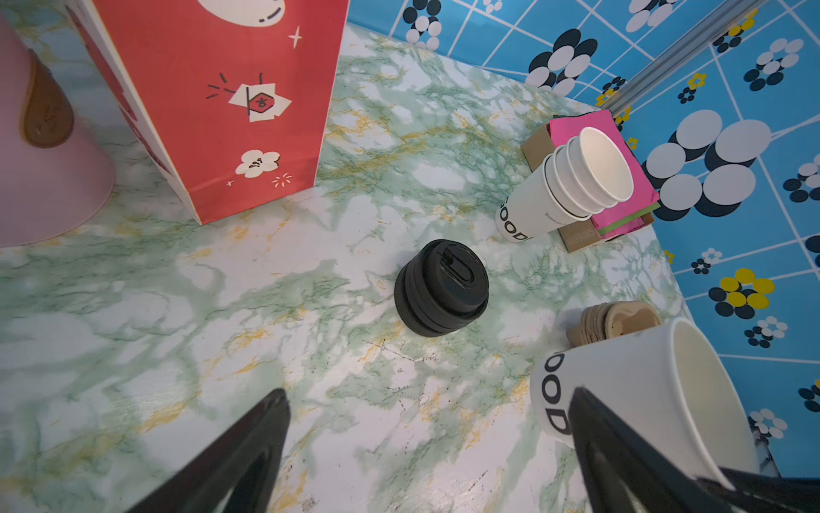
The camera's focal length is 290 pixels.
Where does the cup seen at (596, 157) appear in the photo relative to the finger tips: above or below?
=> above
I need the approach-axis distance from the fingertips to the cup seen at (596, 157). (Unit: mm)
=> 251 mm
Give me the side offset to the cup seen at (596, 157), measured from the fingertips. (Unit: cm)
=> right 18.6 cm
